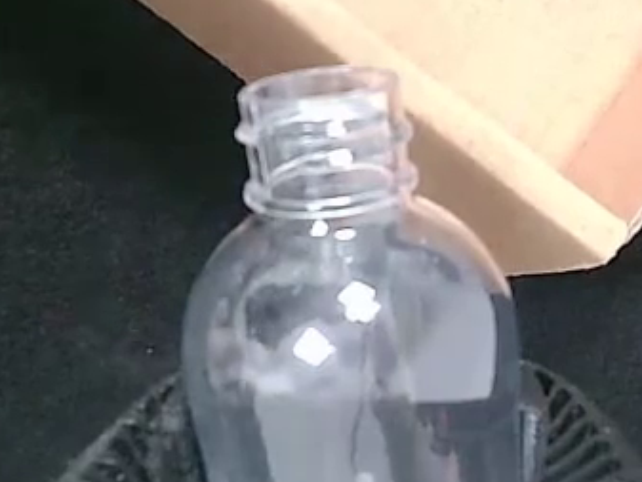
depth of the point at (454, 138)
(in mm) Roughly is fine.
That's 140 mm.

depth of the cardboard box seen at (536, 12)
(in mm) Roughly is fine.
That's 197 mm.

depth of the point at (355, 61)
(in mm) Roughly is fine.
That's 143 mm.

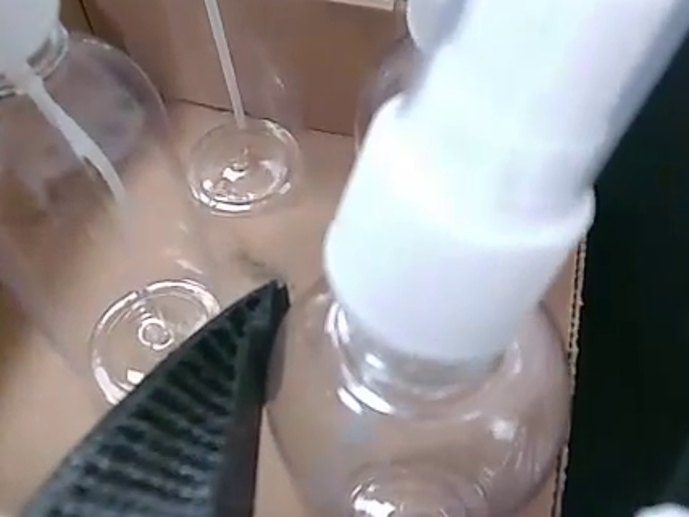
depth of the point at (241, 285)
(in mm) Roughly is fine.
That's 212 mm.

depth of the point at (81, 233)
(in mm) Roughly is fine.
That's 129 mm.

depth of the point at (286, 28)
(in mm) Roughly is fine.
That's 202 mm.

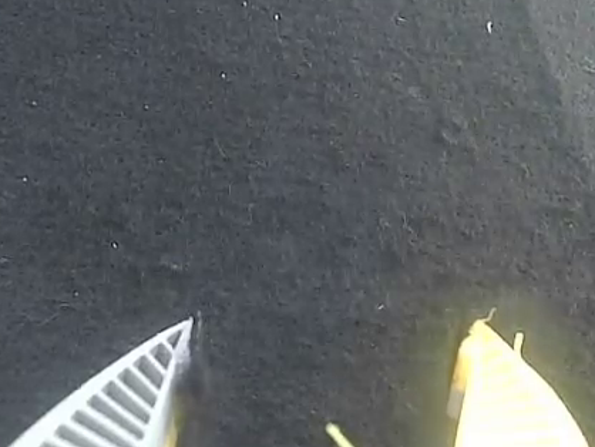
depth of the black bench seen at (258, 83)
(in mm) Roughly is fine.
That's 235 mm.

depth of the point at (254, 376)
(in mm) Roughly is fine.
That's 185 mm.

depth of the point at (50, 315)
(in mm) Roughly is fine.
That's 175 mm.

